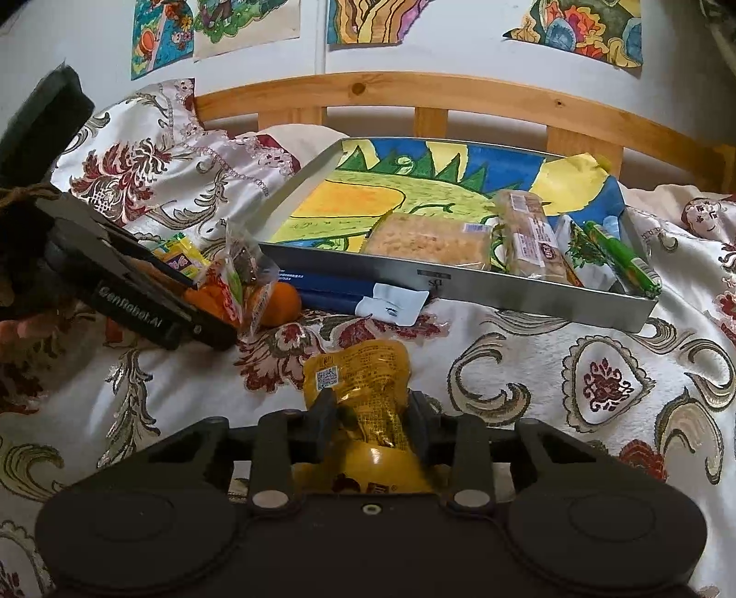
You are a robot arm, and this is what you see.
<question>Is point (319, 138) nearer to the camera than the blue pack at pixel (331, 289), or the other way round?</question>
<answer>The blue pack at pixel (331, 289).</answer>
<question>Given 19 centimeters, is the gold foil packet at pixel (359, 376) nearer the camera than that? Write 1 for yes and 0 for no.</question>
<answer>1</answer>
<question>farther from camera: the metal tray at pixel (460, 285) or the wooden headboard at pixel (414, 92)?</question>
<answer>The wooden headboard.</answer>
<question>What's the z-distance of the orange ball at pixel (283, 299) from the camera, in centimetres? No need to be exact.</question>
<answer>~22 centimeters.</answer>
